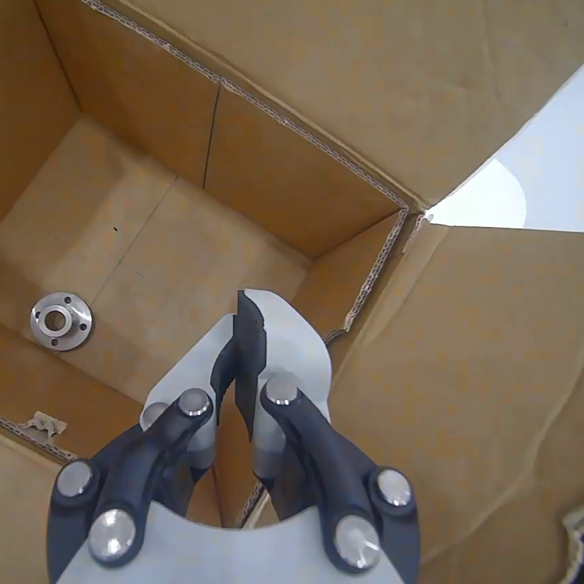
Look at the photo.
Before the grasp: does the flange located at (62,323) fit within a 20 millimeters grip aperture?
No
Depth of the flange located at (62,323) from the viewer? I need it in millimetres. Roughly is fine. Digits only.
309
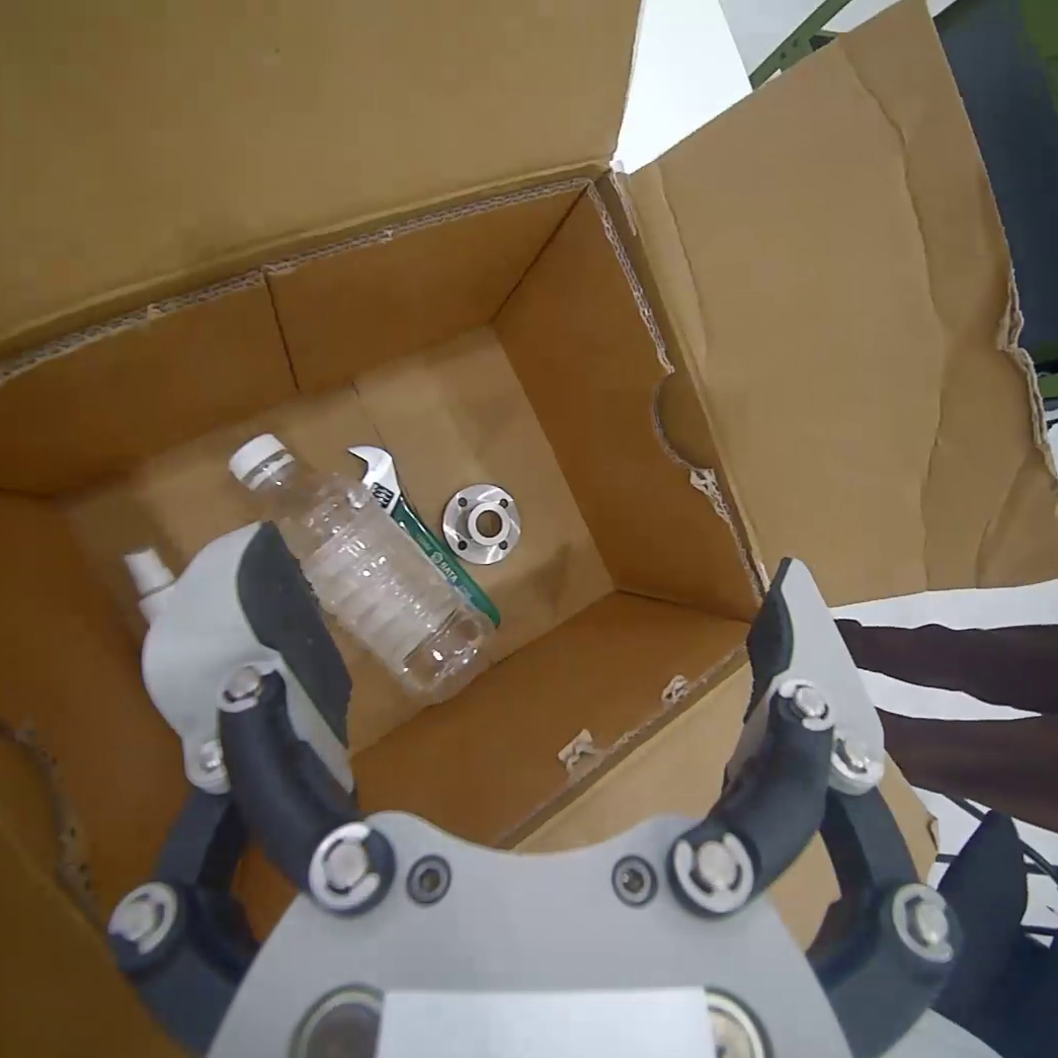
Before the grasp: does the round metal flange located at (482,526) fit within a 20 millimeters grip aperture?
No
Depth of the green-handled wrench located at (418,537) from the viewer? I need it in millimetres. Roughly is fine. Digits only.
311
